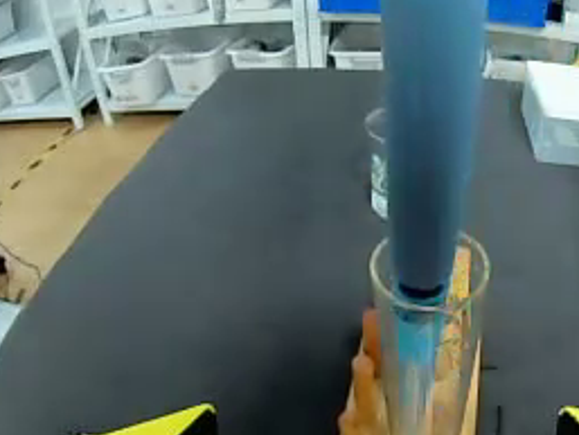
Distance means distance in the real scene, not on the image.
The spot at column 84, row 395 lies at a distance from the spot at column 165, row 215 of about 19.7 centimetres.
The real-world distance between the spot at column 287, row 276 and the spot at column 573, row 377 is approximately 22.2 centimetres.
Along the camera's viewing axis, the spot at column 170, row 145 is 56.0 centimetres out.
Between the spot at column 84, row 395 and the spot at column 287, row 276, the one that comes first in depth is the spot at column 84, row 395.
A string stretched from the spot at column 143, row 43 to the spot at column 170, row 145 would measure 213.7 centimetres.
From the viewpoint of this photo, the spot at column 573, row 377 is 25.5 centimetres away.
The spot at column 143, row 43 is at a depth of 239.9 centimetres.
